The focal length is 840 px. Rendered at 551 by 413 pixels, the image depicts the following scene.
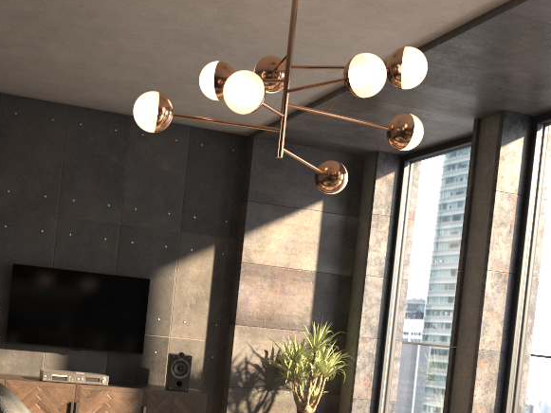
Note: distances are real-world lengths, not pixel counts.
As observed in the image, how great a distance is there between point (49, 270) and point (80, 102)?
1534 millimetres

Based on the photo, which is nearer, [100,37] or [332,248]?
[100,37]

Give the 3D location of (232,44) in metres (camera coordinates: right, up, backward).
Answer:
(-0.29, 1.06, -5.79)

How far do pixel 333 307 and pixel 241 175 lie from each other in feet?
5.22

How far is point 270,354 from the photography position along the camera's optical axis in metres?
8.08

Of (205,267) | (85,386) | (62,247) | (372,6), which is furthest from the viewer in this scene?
(205,267)

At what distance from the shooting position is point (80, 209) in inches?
304

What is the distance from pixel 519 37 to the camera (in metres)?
5.09

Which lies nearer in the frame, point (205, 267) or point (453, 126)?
point (453, 126)

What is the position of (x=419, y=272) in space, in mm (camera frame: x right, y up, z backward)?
(1331, -613, -7848)

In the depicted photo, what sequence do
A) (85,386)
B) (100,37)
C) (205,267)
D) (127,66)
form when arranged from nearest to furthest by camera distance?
(100,37) → (127,66) → (85,386) → (205,267)

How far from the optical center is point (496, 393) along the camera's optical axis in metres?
6.36

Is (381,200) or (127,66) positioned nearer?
(127,66)

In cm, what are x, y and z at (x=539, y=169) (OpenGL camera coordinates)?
(197, 26, -655)

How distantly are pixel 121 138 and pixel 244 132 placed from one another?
1.18m

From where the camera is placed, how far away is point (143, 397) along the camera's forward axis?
23.8 ft

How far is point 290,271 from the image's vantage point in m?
8.25

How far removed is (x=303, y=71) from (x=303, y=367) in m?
3.01

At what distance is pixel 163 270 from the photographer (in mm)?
7968

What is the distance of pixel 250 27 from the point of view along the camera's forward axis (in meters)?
5.44

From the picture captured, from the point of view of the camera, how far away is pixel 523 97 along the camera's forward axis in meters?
6.22

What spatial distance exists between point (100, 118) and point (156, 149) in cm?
59

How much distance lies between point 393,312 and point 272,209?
154cm
